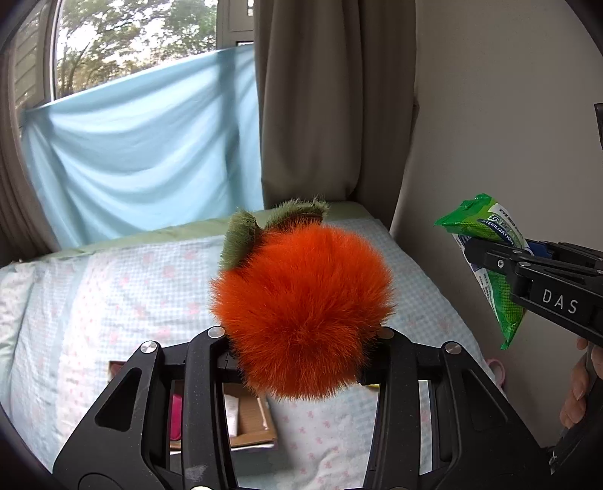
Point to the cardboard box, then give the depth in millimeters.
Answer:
[251,422], 322 millimeters

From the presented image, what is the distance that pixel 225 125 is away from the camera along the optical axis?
834 mm

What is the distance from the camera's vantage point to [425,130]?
0.69 metres

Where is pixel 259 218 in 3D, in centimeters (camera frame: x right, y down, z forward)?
(-15.4, -4.6, 82.7)

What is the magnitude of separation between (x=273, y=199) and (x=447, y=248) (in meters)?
0.68

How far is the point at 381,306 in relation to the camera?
77 millimetres

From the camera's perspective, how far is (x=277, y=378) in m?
0.06

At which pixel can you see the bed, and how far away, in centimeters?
(113, 285), 54.2 centimeters

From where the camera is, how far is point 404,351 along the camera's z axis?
0.217ft

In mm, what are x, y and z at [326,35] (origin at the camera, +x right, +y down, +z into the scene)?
(70, -581, 506)

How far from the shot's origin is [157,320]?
18.98 inches

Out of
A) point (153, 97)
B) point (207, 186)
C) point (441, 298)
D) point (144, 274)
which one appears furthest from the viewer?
point (207, 186)

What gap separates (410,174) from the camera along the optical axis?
824mm

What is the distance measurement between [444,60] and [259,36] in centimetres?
59.4

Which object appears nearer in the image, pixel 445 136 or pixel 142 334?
pixel 142 334

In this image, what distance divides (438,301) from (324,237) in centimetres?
60.2

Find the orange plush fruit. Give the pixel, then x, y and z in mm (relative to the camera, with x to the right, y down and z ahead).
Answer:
(302, 313), at (0, 25, 69)

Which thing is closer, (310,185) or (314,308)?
(314,308)

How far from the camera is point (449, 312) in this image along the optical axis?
1.640 feet

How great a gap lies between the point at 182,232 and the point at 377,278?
0.81 m
